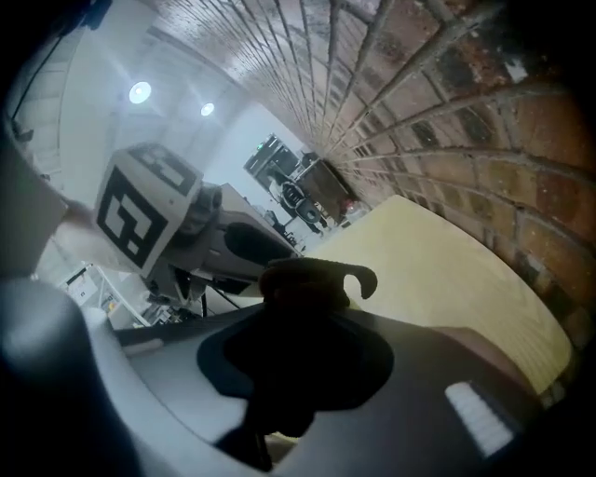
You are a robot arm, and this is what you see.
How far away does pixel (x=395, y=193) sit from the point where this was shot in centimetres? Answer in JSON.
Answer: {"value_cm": 46.1}
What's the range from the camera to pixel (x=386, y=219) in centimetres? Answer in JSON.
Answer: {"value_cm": 40.6}
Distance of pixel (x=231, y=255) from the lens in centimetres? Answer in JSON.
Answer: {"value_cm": 11.0}
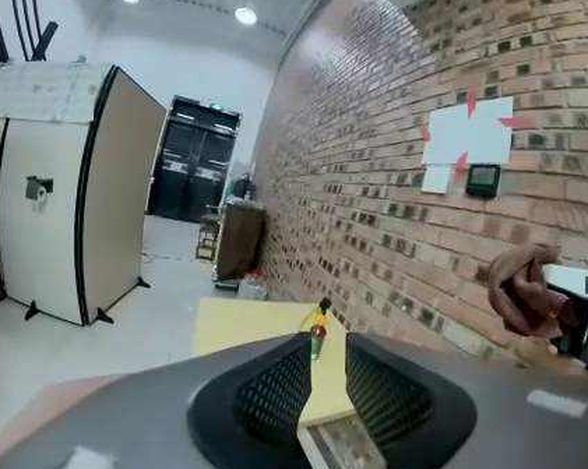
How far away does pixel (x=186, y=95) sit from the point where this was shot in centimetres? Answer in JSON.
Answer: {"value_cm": 424.1}
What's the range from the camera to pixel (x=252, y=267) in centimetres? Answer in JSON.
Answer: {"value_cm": 261.5}
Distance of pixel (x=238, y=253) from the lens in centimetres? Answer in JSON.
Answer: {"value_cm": 233.8}
